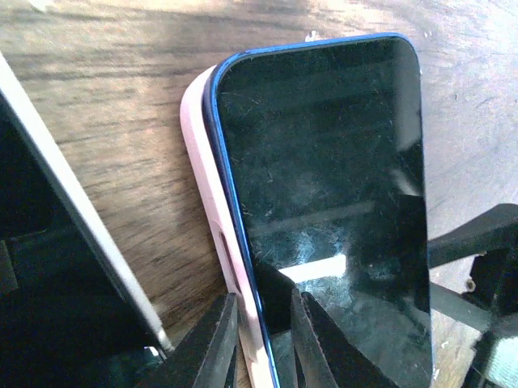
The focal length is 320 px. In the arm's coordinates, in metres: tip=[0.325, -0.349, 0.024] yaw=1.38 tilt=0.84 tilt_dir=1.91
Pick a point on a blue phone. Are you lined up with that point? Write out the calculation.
Blue phone: at (313, 125)
Spot straight below the gripper: (264, 312)
Gap right in the picture ≈ 0.011 m
Gap up in the picture ≈ 0.056 m
Picture right, in the arm's axes = (cos(yaw), sin(yaw)) = (cos(1.38), sin(1.38)) = (0.190, 0.982)
Picture up, in the arm's axes = (-sin(yaw), cos(yaw)) = (-0.982, 0.190)
Move = gap right * picture right + gap up * picture up = 0.011 * (0.190, 0.982) + 0.056 * (-0.982, 0.190) = (-0.053, 0.021) m
Goal = tip + move = (0.325, -0.349) + (-0.053, 0.021) = (0.272, -0.328) m
Length of the move = sqrt((-0.053)^2 + 0.021^2) = 0.057 m
Lined up (within 0.02 m)? 0.057 >= 0.02, so no
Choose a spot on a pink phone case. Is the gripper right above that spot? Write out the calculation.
Pink phone case: at (191, 117)
Spot straight below the gripper: (264, 312)
Gap right in the picture ≈ -0.022 m
Gap up in the picture ≈ 0.056 m
Picture right, in the arm's axes = (cos(yaw), sin(yaw)) = (cos(1.38), sin(1.38)) = (0.190, 0.982)
Picture up, in the arm's axes = (-sin(yaw), cos(yaw)) = (-0.982, 0.190)
Move = gap right * picture right + gap up * picture up = -0.022 * (0.190, 0.982) + 0.056 * (-0.982, 0.190) = (-0.059, -0.011) m
Goal = tip + move = (0.325, -0.349) + (-0.059, -0.011) = (0.266, -0.360) m
Length of the move = sqrt((-0.059)^2 + (-0.011)^2) = 0.060 m
Lined up (within 0.02 m)? 0.060 >= 0.02, so no
